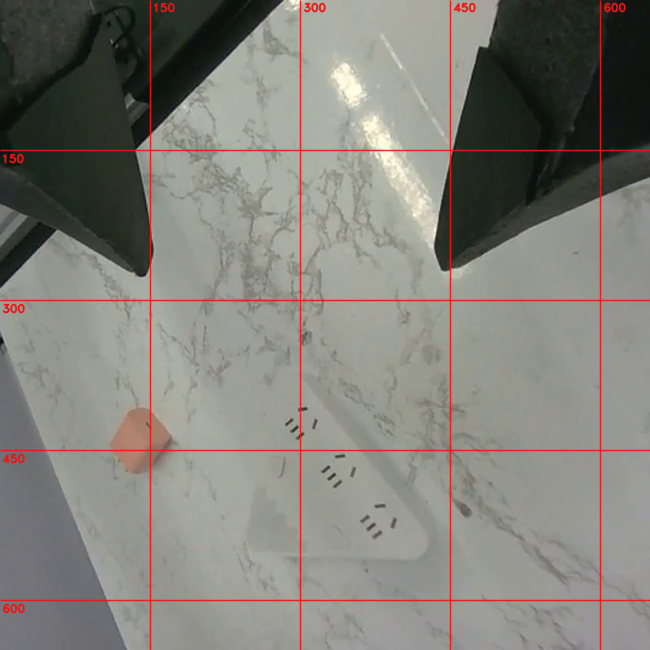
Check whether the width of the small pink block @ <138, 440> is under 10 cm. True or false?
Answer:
true
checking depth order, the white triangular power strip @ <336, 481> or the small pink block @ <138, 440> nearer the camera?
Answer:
white triangular power strip
